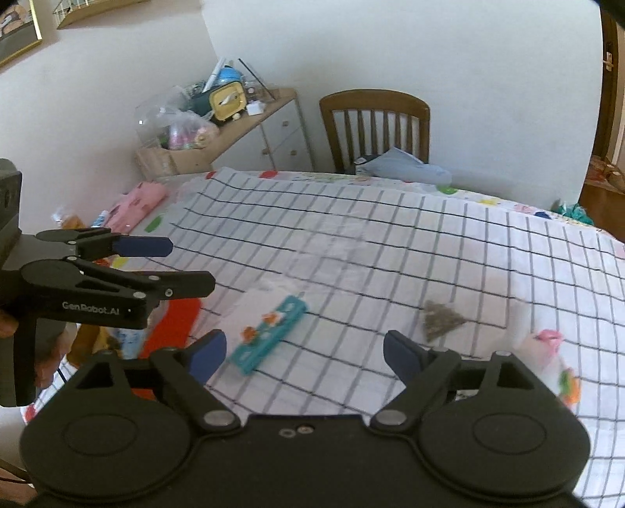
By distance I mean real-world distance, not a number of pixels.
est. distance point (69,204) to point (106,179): 16 cm
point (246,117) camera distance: 97 cm
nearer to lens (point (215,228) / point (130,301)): Point (130,301)
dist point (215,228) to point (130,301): 44 cm
